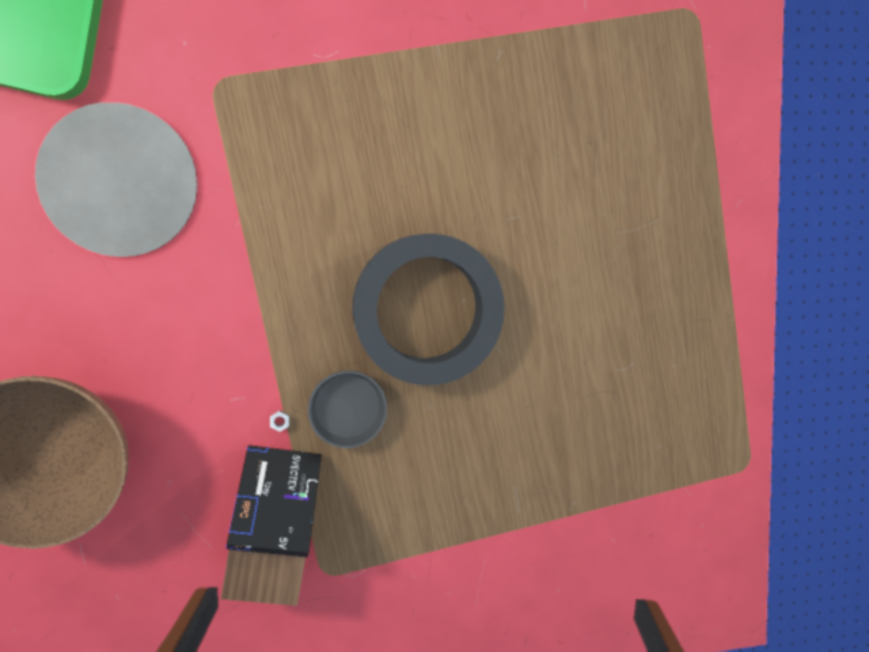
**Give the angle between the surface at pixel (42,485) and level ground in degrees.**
45 deg.

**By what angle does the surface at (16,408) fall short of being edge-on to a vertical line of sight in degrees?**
42 deg.

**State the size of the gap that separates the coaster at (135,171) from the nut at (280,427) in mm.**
141 millimetres.

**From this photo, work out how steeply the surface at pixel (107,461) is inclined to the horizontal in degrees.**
48 deg.

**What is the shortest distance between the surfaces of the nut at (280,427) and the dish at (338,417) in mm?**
15 millimetres.

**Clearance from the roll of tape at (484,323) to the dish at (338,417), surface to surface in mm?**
11 millimetres.

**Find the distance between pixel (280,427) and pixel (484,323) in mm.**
165 millimetres.

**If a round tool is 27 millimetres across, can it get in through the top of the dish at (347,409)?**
Yep.

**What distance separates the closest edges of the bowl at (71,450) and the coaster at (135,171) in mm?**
87 millimetres.

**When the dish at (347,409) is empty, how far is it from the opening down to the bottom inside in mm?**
11 millimetres.

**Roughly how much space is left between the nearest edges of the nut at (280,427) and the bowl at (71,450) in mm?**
94 millimetres.

